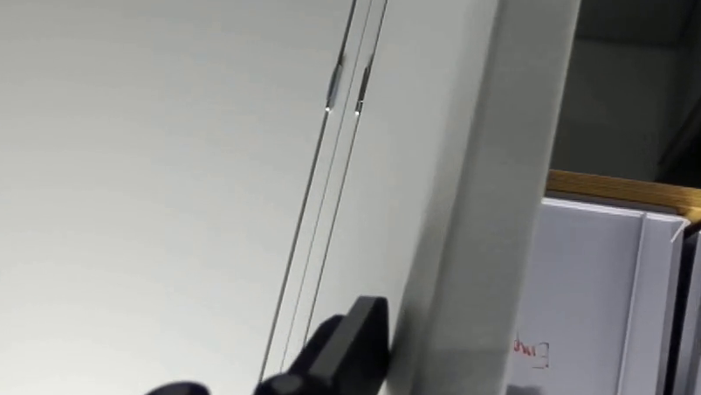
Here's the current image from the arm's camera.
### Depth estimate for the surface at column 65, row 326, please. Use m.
0.835

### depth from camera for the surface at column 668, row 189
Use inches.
26.0

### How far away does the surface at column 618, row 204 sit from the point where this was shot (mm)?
665

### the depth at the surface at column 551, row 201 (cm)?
67.9

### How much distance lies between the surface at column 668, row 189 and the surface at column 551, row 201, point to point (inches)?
5.4

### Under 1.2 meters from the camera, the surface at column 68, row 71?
yes

